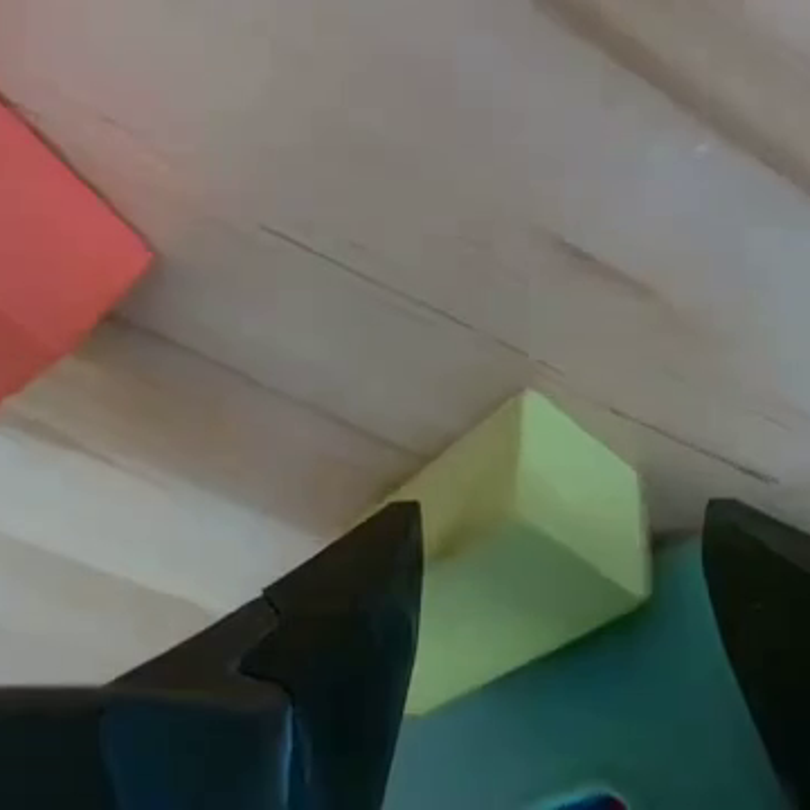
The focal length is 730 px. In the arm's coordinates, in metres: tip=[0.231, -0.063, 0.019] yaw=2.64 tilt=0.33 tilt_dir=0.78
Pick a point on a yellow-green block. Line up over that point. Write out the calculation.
Yellow-green block: pixel (534, 525)
Where the gripper would land: (572, 518)
Gap right in the picture ≈ -0.005 m
Gap up in the picture ≈ 0.003 m
Picture right, in the arm's axes = (cos(yaw), sin(yaw)) = (cos(2.64), sin(2.64)) = (-0.877, 0.481)
Picture up, in the arm's axes = (-sin(yaw), cos(yaw)) = (-0.481, -0.877)
Move = gap right × picture right + gap up × picture up = -0.005 × (-0.877, 0.481) + 0.003 × (-0.481, -0.877) = (0.003, -0.005) m
New position = tip + move = (0.231, -0.063) + (0.003, -0.005) = (0.234, -0.068) m
Length of the move = √(0.003² + (-0.005)²) = 0.006 m
Lined up before the move (within 0.02 m)? 0.006 < 0.02, so yes
